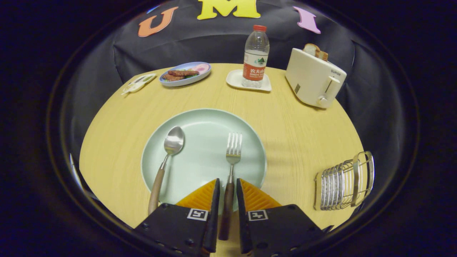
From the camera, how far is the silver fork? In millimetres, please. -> Estimated at 183 millimeters.
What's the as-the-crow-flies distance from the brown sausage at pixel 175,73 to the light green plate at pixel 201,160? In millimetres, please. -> Straight line: 365 millimeters.
